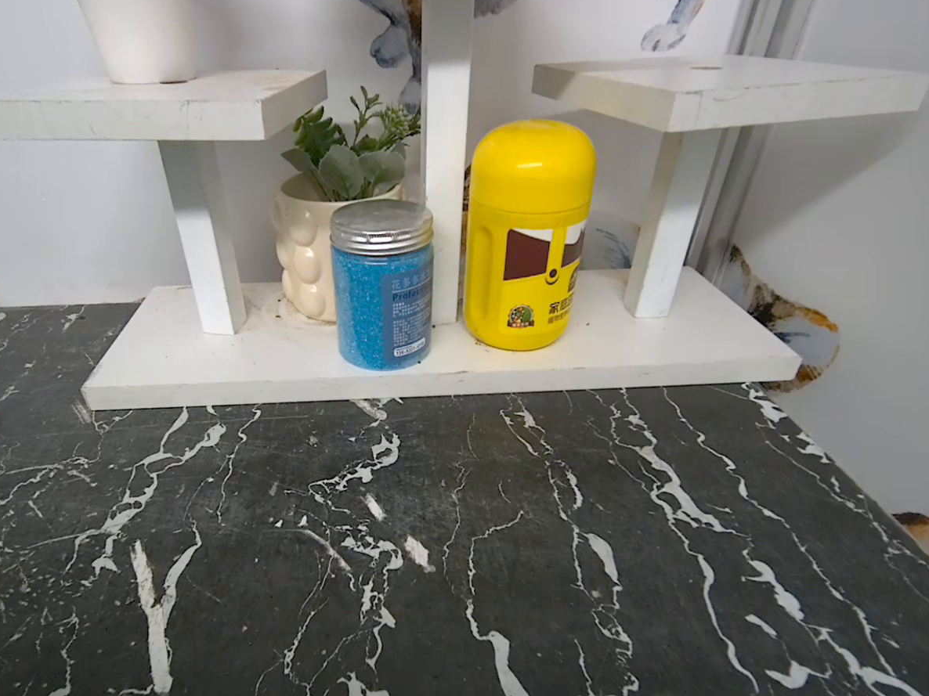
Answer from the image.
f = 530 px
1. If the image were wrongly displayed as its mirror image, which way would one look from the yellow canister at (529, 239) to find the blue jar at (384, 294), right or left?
right
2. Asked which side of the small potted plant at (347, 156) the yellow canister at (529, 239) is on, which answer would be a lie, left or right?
left
